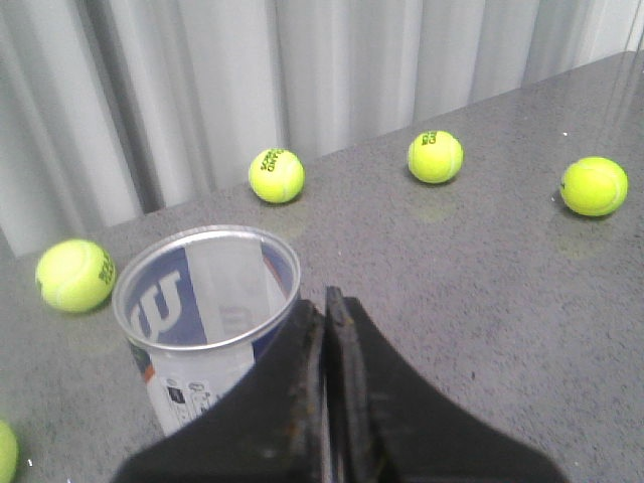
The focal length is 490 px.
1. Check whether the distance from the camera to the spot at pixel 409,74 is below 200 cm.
yes
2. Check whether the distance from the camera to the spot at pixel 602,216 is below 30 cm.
no
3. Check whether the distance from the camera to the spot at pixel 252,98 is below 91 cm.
yes
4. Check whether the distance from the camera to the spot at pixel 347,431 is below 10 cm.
yes
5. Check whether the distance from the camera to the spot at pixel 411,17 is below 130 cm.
yes
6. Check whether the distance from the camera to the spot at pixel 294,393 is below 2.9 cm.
no
